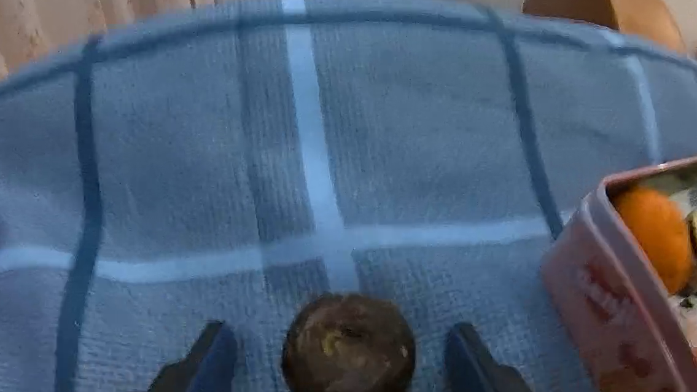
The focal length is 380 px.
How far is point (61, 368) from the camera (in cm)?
10.4
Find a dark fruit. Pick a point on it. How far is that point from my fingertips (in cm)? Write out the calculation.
Where the fingertips would meet: at (335, 329), depth: about 13.1 cm
Dark fruit: at (349, 363), depth: about 10.0 cm
Forward = object depth - fingertip depth = 10.0 - 13.1 = -3.1 cm
Right of the fingertips: about 0.4 cm
Down from the fingertips: about 0.2 cm
Distance = sqrt(forward^2 + right^2 + down^2) = sqrt((-3.1)^2 + 0.4^2 + 0.2^2) = 3.1 cm
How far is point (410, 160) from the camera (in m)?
0.157
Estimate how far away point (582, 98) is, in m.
0.170
